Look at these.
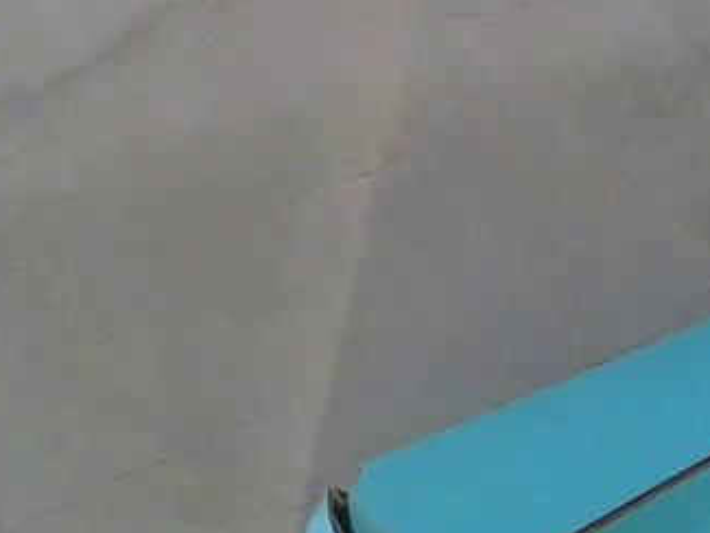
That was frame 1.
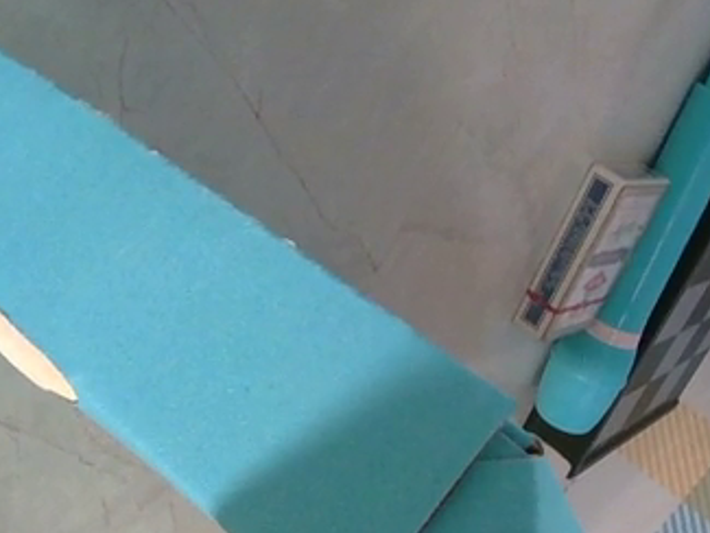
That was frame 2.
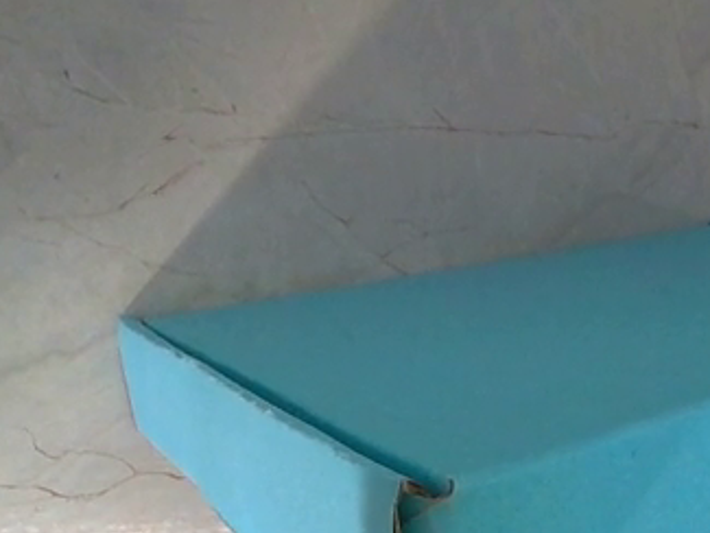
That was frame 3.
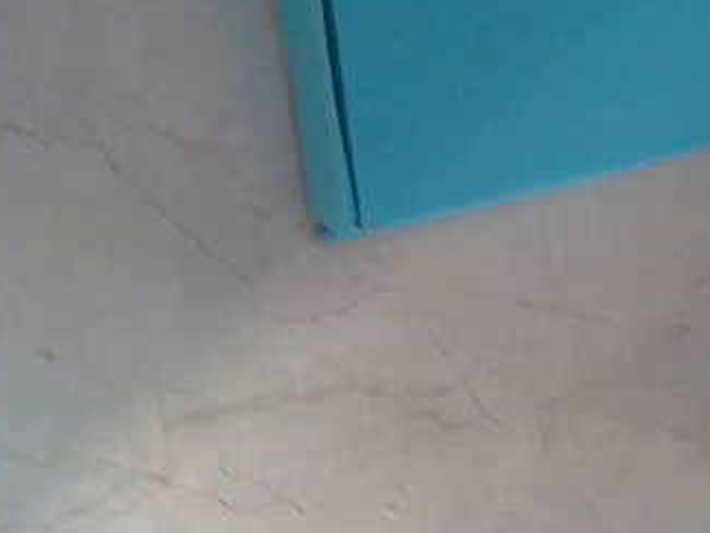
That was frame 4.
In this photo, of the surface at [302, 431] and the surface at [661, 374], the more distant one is the surface at [661, 374].
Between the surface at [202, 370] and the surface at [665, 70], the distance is 0.19 m.
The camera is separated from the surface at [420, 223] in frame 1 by 0.26 m.
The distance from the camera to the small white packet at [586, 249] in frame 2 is 0.39 m.
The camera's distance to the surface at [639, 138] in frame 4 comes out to 0.31 m.
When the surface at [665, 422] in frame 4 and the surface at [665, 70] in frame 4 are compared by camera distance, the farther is the surface at [665, 422] in frame 4.
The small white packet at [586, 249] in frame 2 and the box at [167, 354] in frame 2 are 0.33 m apart.
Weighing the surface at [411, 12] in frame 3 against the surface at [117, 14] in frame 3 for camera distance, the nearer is the surface at [117, 14] in frame 3.
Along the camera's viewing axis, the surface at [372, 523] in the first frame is 0.10 m out.
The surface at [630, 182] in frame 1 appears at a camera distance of 0.28 m.
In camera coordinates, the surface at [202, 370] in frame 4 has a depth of 0.27 m.
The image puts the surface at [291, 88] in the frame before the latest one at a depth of 0.20 m.
